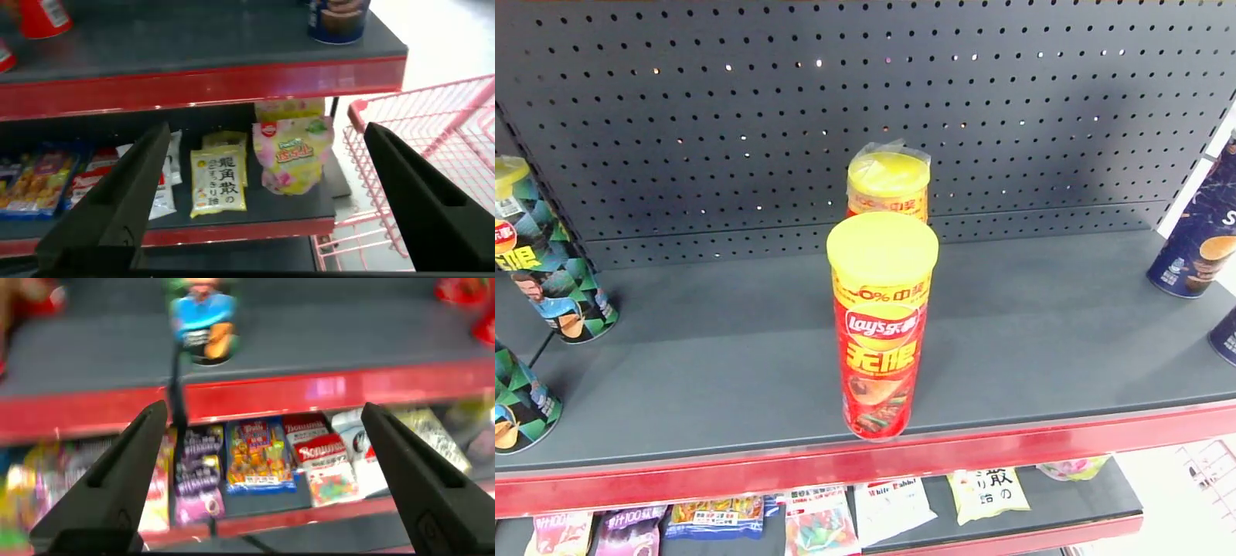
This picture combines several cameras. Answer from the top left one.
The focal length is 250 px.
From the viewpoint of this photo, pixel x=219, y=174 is 25.4 in away.
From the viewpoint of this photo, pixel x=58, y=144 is 29.3 in away.
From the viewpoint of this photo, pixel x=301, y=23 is 13.0 in away.
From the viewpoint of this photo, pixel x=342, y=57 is 10.9 in away.
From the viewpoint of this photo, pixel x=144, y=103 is 11.4 in away.
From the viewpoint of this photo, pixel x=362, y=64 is 11.0 in away.
